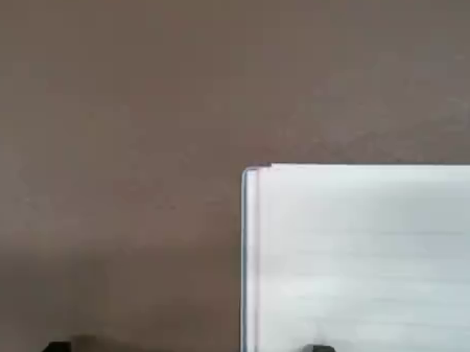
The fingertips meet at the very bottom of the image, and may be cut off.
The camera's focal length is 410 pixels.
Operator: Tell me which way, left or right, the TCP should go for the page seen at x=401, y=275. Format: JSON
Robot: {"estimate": "right"}
